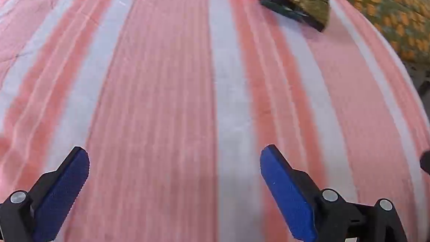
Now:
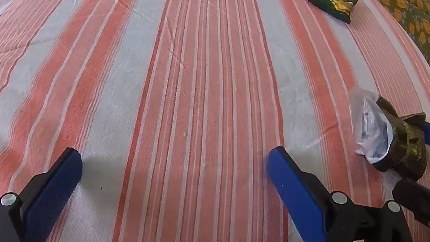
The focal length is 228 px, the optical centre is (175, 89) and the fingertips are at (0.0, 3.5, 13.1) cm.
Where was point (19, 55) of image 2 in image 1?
[10, 65]
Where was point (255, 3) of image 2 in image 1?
[208, 12]
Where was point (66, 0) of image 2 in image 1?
[48, 18]
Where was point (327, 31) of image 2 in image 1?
[276, 33]
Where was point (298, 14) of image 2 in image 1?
[247, 19]
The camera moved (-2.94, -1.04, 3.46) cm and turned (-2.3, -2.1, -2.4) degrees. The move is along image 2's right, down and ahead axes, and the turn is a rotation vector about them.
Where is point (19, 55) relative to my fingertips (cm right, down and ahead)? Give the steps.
Same point in image 1: (10, 65)
Lens distortion: too large to triangulate
Estimated depth: about 15.4 cm
Right of the camera: about -12.8 cm
Down from the camera: about -2.8 cm
From the fingertips = (right, down, depth) - fingertips = (-12.8, -2.8, 15.4) - (0.0, 3.5, 13.1) = (-12.8, -6.3, 2.3) cm
Between the fingers? no
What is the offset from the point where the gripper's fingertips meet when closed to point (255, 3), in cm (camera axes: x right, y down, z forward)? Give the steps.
Same point in image 1: (208, 12)
Lens distortion: too large to triangulate
Estimated depth: about 19.6 cm
Right of the camera: about 7.7 cm
Down from the camera: about -8.2 cm
From the fingertips = (right, down, depth) - fingertips = (7.7, -8.2, 19.6) - (0.0, 3.5, 13.1) = (7.7, -11.7, 6.5) cm
Between the fingers? no
